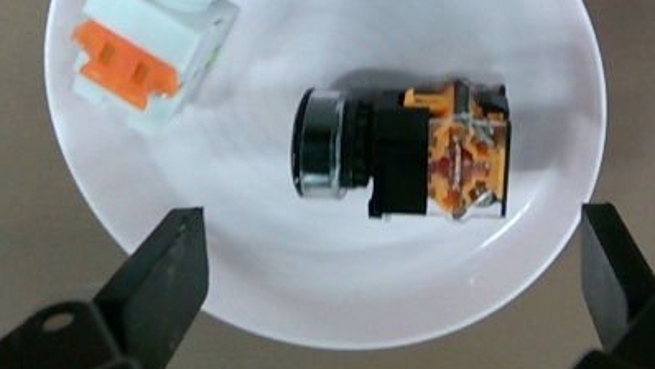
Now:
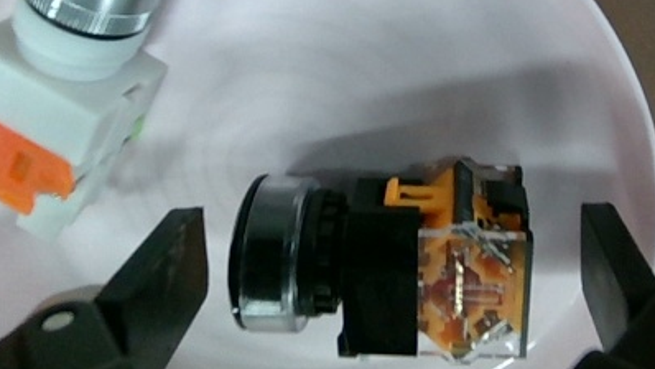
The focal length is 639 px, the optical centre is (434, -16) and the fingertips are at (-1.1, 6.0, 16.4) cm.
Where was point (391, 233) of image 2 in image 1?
[408, 123]
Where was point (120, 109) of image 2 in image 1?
[212, 34]
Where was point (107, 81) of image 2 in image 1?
[204, 13]
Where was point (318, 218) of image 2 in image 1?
[355, 117]
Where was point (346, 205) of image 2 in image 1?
[374, 111]
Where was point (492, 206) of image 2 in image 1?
[483, 108]
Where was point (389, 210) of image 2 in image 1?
[407, 108]
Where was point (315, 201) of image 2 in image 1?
[351, 108]
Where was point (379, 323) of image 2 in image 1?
[400, 189]
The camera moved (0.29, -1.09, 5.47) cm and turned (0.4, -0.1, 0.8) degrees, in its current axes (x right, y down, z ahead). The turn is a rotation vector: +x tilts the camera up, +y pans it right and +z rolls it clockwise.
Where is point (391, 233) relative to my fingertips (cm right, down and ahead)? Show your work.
Same point in image 1: (408, 123)
Lens distortion: small
Corrected for the turn = (408, 123) rotated by (-0.4, 0.1, -0.8) degrees = (411, 128)
Disparity in y = 128 - 233 = -105 px
Pixels from centre = 128 - (-16) = 144 px
Depth = (focal length × move down - pixels from centre × move ahead) / disparity = (639 × (-1.09) - 144 × 5.47) / (-105) = (-696.51 - 787.68) / (-105) = -1484.19 / (-105) = 14.1 cm
Right of the camera = (x - centre x) × depth / focal length = (391 - 434) × 14.1 / 639 = -0.9 cm
Down from the camera = (y - centre y) × depth / focal length = (233 - (-16)) × 14.1 / 639 = 5.5 cm
From the fingertips = (right, down, depth) - fingertips = (-0.9, 5.5, 14.1) - (-1.1, 6.0, 16.4) = (0.2, -0.5, -2.3) cm
Between the fingers? yes
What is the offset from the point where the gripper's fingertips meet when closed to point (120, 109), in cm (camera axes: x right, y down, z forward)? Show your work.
Same point in image 1: (212, 34)
Lens distortion: small
Corrected for the turn = (212, 34) rotated by (-0.4, 0.1, -0.8) degrees = (214, 42)
Disparity in x = 214 - 120 = 94 px
Pixels from centre = 214 - 434 = -220 px
Depth = (focal length × move right - pixels from centre × move ahead) / disparity = (639 × 0.29 - (-220) × 5.47) / 94 = (185.31 - (-1203.4)) / 94 = 1388.71 / 94 = 14.8 cm
Right of the camera = (x - centre x) × depth / focal length = (120 - 434) × 14.8 / 639 = -7.3 cm
Down from the camera = (y - centre y) × depth / focal length = (109 - (-16)) × 14.8 / 639 = 2.9 cm
From the fingertips = (right, down, depth) - fingertips = (-7.3, 2.9, 14.8) - (-1.1, 6.0, 16.4) = (-6.2, -3.1, -1.6) cm
Between the fingers? no
